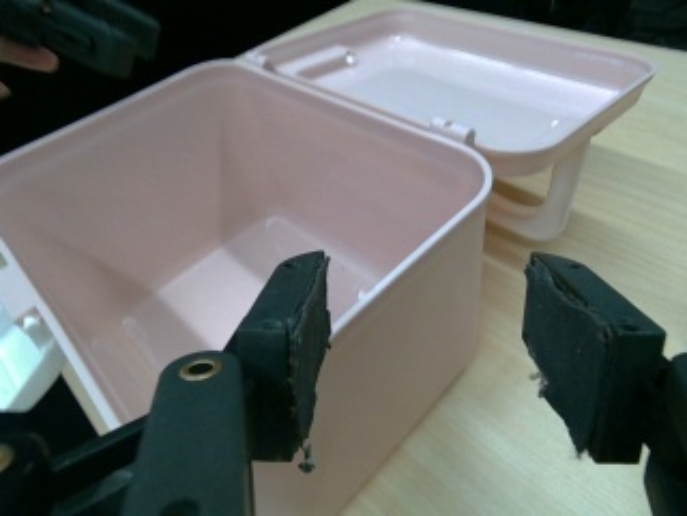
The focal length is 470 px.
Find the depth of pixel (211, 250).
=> 35.8 centimeters
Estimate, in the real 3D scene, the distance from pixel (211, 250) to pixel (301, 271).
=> 28.0 centimeters
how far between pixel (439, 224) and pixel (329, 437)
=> 11.0 centimeters
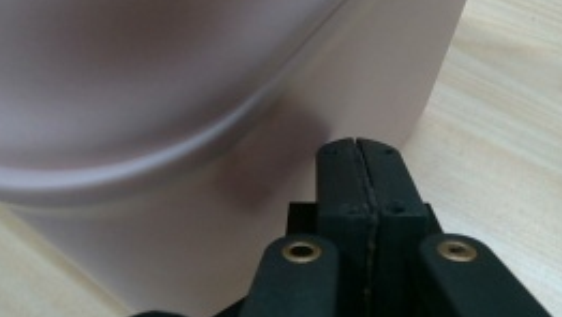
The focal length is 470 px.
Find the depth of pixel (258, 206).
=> 10.1 centimeters
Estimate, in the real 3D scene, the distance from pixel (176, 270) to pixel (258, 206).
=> 2.5 centimeters
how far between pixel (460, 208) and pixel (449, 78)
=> 7.4 centimeters
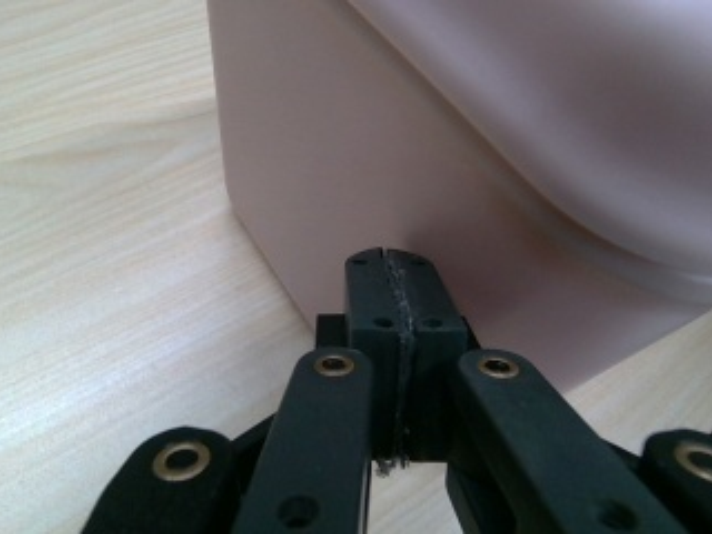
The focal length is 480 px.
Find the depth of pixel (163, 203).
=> 20.9 centimeters
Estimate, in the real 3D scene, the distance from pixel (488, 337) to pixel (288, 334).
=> 10.5 centimeters
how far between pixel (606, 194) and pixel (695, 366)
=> 19.2 centimeters
